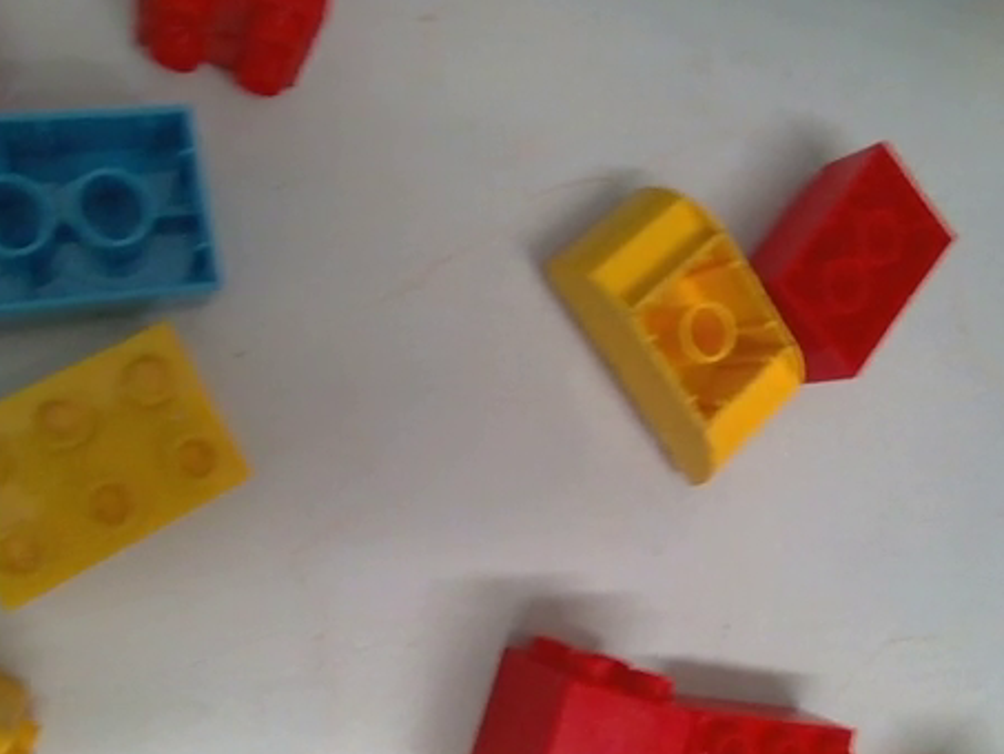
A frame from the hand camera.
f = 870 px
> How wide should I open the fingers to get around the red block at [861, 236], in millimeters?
36 mm
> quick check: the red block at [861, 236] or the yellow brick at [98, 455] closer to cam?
the yellow brick
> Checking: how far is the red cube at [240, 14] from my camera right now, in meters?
0.151 m
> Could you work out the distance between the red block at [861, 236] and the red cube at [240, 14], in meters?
0.146 m
